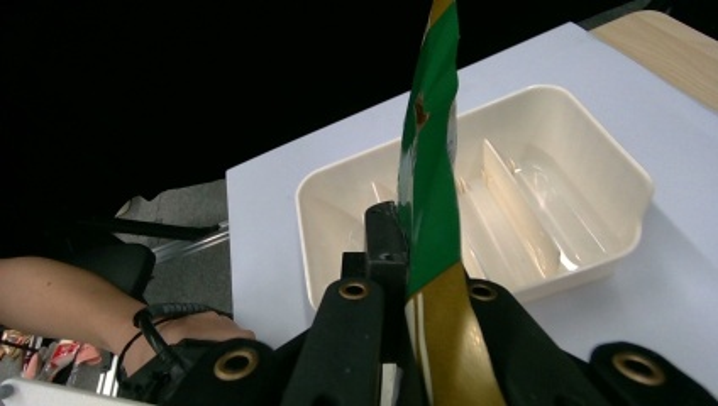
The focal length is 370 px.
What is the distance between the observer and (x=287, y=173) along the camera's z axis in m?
0.47

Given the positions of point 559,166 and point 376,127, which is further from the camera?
point 376,127

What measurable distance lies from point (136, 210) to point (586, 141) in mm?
1740

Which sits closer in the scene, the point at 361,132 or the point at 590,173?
the point at 590,173

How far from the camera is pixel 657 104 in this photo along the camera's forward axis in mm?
360

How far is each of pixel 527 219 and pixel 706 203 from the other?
143 mm

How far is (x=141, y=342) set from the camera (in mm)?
263

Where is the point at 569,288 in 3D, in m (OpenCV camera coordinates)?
(0.167, 0.068, 0.289)

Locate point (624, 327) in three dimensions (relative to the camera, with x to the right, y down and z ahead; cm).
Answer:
(19.2, 9.0, 26.3)

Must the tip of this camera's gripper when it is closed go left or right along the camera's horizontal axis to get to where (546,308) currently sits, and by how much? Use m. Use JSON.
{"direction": "right", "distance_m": 0.138}

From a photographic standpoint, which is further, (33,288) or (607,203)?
(33,288)

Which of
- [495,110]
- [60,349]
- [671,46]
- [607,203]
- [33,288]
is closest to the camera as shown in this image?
[607,203]

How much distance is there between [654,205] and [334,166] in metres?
0.27

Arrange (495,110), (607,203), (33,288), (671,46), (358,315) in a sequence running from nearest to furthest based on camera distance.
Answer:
(358,315) < (607,203) < (495,110) < (33,288) < (671,46)

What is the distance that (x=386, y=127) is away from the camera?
0.46 metres

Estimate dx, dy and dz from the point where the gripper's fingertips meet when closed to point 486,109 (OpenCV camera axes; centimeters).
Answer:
(9.9, -8.5, 19.5)

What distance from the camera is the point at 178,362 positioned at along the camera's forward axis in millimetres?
225

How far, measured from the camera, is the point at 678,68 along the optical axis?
0.38 m

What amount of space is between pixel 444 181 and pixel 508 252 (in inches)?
10.95

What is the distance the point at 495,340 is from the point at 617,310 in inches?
10.83

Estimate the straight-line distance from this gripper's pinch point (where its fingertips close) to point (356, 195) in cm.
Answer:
24.2

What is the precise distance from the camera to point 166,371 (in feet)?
0.71

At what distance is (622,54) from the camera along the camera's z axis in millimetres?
410

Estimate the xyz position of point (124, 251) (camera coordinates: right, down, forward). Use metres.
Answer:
(-0.297, 0.062, 0.465)

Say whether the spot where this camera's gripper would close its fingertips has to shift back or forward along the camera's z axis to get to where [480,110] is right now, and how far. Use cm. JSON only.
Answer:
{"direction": "forward", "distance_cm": 19.4}

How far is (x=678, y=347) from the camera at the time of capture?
0.25 metres

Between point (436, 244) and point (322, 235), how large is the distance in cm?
26.9
